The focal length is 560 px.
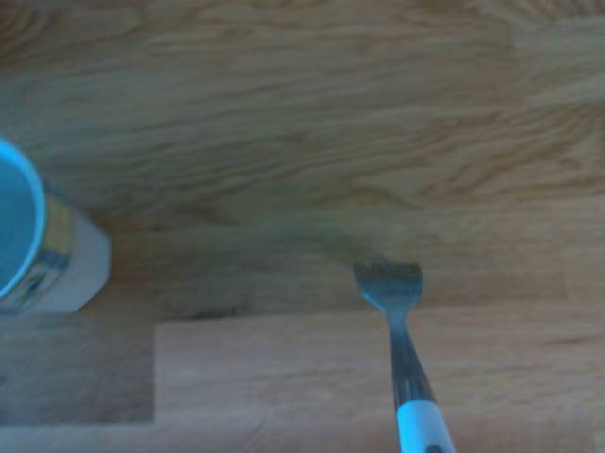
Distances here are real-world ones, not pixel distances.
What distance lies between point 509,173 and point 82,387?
0.763ft

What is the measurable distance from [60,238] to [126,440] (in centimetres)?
10.4

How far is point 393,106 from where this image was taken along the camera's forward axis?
300 mm

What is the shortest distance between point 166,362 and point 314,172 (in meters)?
0.120

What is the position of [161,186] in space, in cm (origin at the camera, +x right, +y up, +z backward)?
(-7.9, 2.3, -30.1)

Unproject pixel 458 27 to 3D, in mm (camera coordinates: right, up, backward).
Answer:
(80, 109, -308)

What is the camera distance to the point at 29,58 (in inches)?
13.07

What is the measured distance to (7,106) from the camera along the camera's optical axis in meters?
0.324

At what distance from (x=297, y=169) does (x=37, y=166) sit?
143mm

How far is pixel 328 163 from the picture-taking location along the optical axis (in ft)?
0.968

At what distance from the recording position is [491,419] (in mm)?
253

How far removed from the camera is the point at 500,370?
25.8 cm

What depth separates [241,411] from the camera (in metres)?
0.264

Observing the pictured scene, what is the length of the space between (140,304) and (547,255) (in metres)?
0.199

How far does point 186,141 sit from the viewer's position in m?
0.307

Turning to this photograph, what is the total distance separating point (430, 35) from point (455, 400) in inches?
7.47

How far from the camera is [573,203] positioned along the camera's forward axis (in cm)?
27.5

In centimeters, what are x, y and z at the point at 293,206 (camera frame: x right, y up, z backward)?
(-0.9, 1.2, -29.0)
